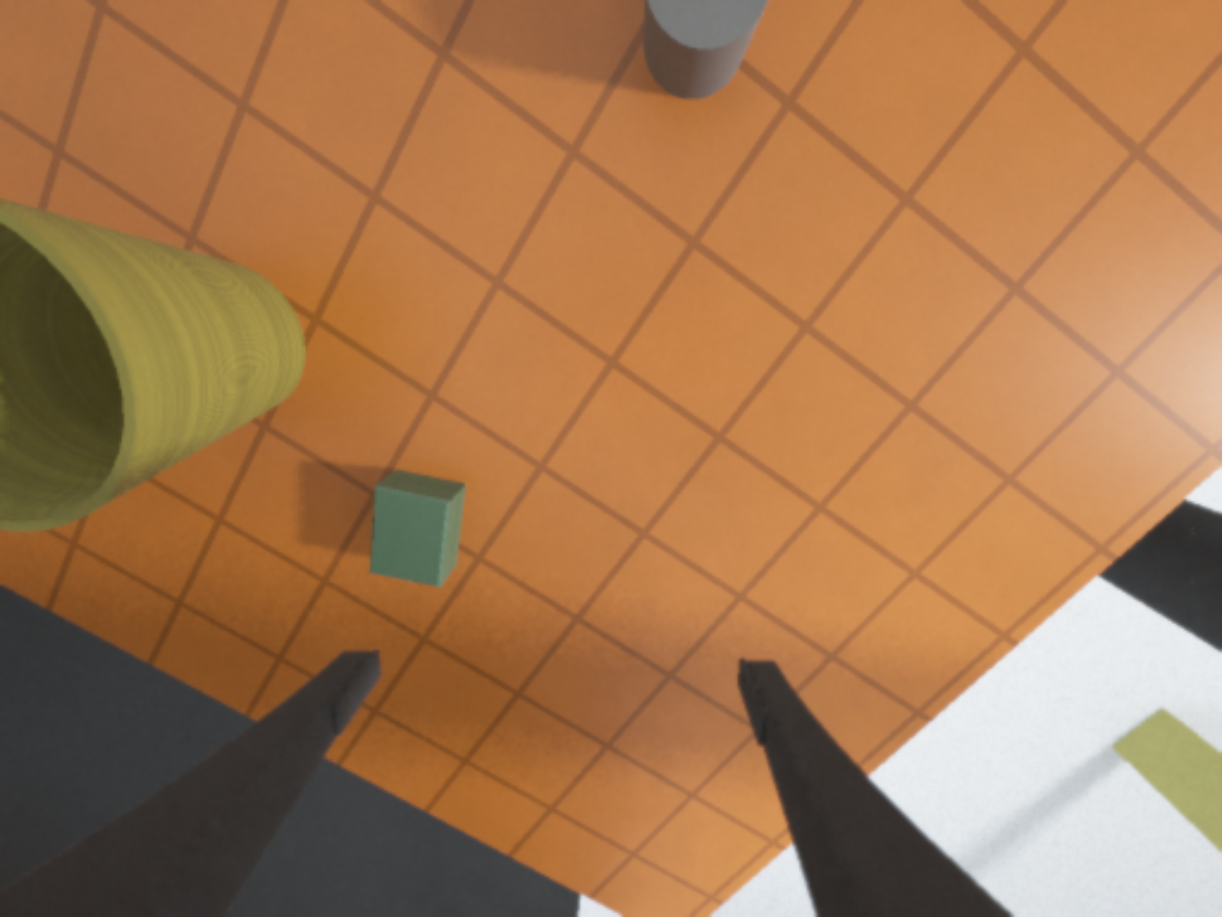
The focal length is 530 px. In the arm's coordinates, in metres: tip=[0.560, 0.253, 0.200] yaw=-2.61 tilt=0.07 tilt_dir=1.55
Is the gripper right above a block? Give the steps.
Block: at (416, 526)
Where the gripper would land: (603, 456)
Offset right in the picture: about -0.075 m
Offset up in the picture: about -0.024 m
Picture right, in the arm's axes = (cos(yaw), sin(yaw)) = (cos(-2.61), sin(-2.61)) = (-0.862, -0.507)
Picture up, in the arm's axes = (-sin(yaw), cos(yaw)) = (0.507, -0.862)
Move = offset right * picture right + offset up * picture up = -0.075 * (-0.862, -0.507) + (-0.024) * (0.507, -0.862) = (0.052, 0.059) m
Goal = tip + move = (0.560, 0.253) + (0.052, 0.059) = (0.612, 0.312) m
Length of the move = sqrt(0.052^2 + 0.059^2) = 0.079 m
Lined up (within 0.02 m)? 0.079 >= 0.02, so no
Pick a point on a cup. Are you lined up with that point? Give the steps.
Cup: at (165, 349)
Where the gripper would land: (603, 456)
Offset right in the picture: about -0.113 m
Offset up in the picture: about 0.051 m
Picture right, in the arm's axes = (cos(yaw), sin(yaw)) = (cos(-2.61), sin(-2.61)) = (-0.862, -0.507)
Picture up, in the arm's axes = (-sin(yaw), cos(yaw)) = (0.507, -0.862)
Move = offset right * picture right + offset up * picture up = -0.113 * (-0.862, -0.507) + 0.051 * (0.507, -0.862) = (0.123, 0.013) m
Goal = tip + move = (0.560, 0.253) + (0.123, 0.013) = (0.683, 0.266) m
Length of the move = sqrt(0.123^2 + 0.013^2) = 0.124 m
Lined up (within 0.02 m)? 0.124 >= 0.02, so no
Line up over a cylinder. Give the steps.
Cylinder: at (698, 41)
Where the gripper would land: (603, 456)
Offset right in the picture: about 0.027 m
Offset up in the picture: about 0.134 m
Picture right, in the arm's axes = (cos(yaw), sin(yaw)) = (cos(-2.61), sin(-2.61)) = (-0.862, -0.507)
Picture up, in the arm's axes = (-sin(yaw), cos(yaw)) = (0.507, -0.862)
Move = offset right * picture right + offset up * picture up = 0.027 * (-0.862, -0.507) + 0.134 * (0.507, -0.862) = (0.045, -0.129) m
Goal = tip + move = (0.560, 0.253) + (0.045, -0.129) = (0.605, 0.124) m
Length of the move = sqrt(0.045^2 + (-0.129)^2) = 0.137 m
Lined up to begin with (within 0.02 m)? 0.137 >= 0.02, so no
